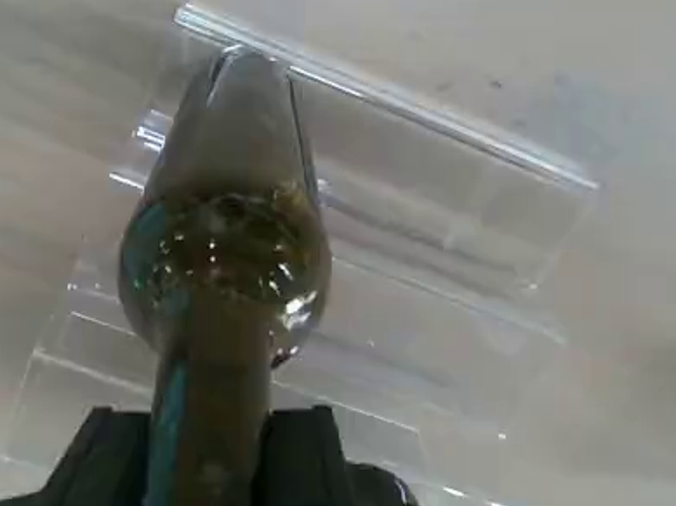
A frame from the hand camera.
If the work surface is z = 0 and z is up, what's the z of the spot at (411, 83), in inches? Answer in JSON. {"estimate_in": 0.0}
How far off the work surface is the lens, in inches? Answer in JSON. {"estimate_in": 17.1}
